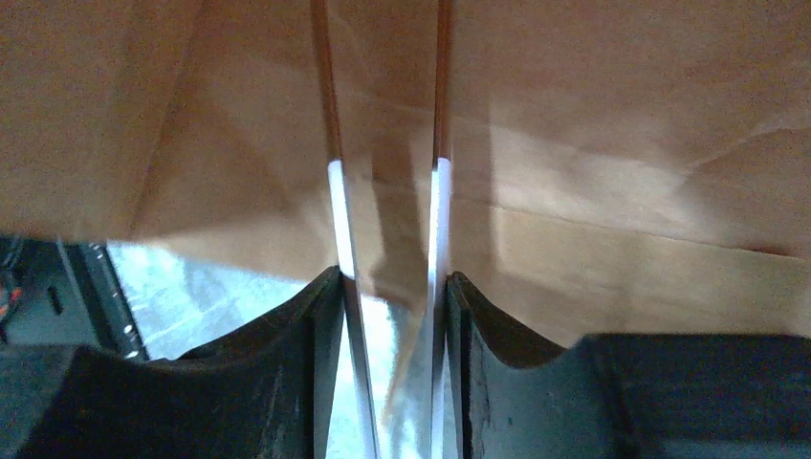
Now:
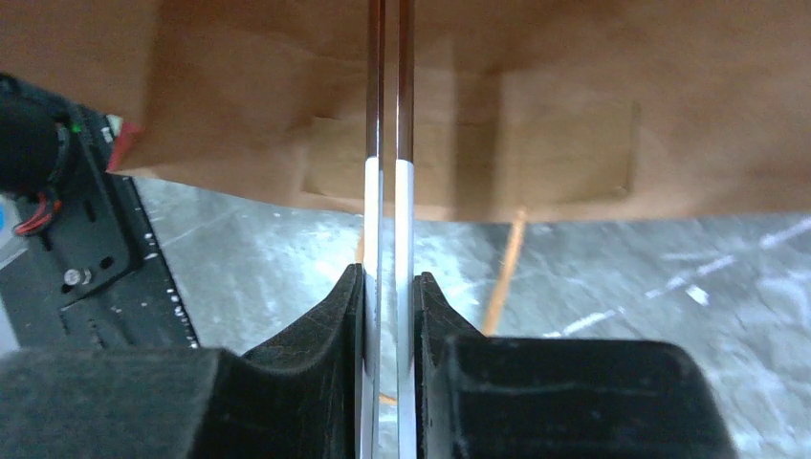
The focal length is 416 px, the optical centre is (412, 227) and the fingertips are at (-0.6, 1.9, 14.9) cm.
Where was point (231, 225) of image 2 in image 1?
[230, 314]
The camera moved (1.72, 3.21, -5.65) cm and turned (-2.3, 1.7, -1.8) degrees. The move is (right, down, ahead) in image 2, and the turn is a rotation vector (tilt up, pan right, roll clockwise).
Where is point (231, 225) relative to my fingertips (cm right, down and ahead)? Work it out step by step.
In image 1: (230, 314)
Lens distortion: small
Without the rotation = (230, 314) rotated by (2.3, -1.7, 1.8) degrees = (214, 292)
Parallax in y = 292 − 225 = 67 px
Pixels from centre = 292 − 227 = 65 px
Depth = (focal length × move down − pixels from centre × move ahead) ÷ parallax = (416 × 3.21 − 65 × (-5.65)) ÷ 67 = (1335.36 − (-367.25)) ÷ 67 = 1702.61 ÷ 67 = 25.4 cm
Right of the camera = (x − centre x) × depth ÷ focal length = (231 − 412) × 25.4 ÷ 416 = -11.1 cm
Down from the camera = (y − centre y) × depth ÷ focal length = (225 − 227) × 25.4 ÷ 416 = -0.1 cm
Offset = (right, down, depth) − fingertips = (-11.1, -0.1, 25.4) − (-0.6, 1.9, 14.9) = (-10.5, -2.0, 10.5) cm
Between the fingers? no
